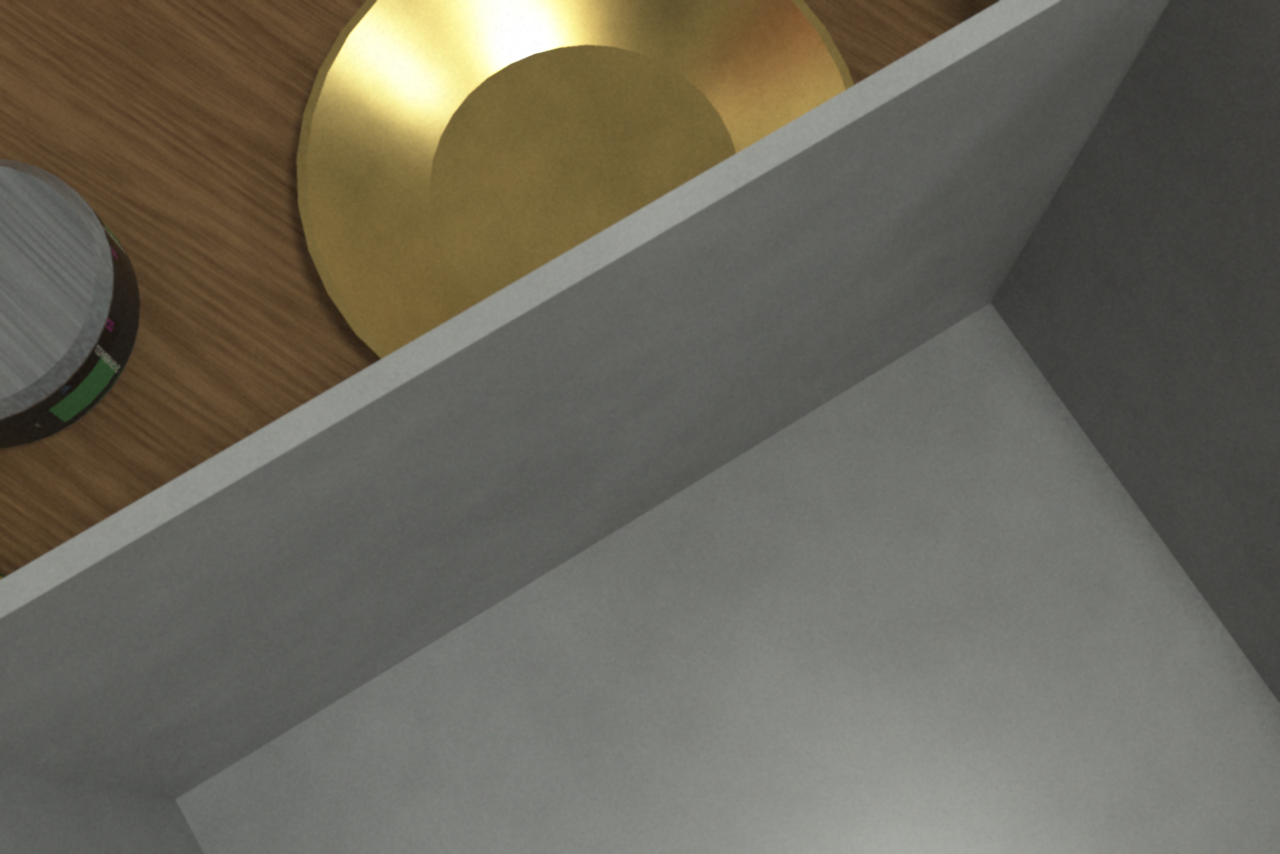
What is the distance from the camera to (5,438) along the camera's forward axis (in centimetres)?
48.8

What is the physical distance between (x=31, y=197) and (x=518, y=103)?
0.153 metres

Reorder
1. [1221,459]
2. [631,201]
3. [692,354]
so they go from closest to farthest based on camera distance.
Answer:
1. [692,354]
2. [1221,459]
3. [631,201]

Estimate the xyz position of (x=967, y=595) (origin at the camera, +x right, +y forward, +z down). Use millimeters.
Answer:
(98, 484, 50)

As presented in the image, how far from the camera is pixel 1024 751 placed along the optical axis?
18.58 inches

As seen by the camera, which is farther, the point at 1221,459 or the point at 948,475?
the point at 948,475

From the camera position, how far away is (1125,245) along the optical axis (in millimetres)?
408

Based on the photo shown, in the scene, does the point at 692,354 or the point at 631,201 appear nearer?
the point at 692,354

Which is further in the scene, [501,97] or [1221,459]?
[501,97]

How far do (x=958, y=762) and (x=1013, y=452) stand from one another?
0.314ft

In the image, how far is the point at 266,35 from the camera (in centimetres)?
53.9

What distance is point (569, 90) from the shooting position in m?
0.528

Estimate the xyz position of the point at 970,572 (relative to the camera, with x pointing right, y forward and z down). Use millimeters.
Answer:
(99, 486, 44)

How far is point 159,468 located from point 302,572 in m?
0.177

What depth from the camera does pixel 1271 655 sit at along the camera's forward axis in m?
0.462

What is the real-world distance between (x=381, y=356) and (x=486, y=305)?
0.209m

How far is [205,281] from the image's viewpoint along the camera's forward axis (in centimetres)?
51.6

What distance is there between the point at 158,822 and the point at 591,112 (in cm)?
25.4

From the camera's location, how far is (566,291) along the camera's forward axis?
28.2cm

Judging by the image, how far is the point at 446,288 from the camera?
0.507m

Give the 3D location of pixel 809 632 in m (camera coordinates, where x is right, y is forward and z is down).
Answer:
(0.050, 0.482, 0.061)

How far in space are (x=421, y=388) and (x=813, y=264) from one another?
109mm

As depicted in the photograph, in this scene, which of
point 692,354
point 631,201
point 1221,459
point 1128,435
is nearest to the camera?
point 692,354
